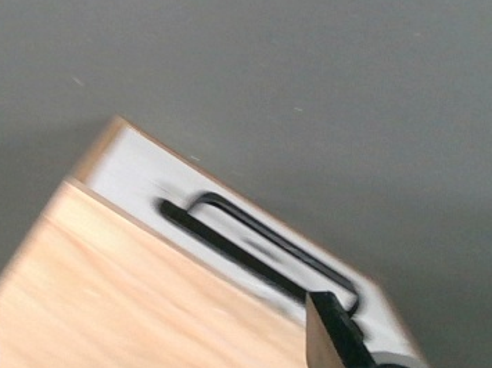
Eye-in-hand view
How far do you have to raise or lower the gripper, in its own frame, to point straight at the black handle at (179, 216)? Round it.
down 3 cm
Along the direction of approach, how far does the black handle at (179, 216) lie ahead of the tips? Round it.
25 cm
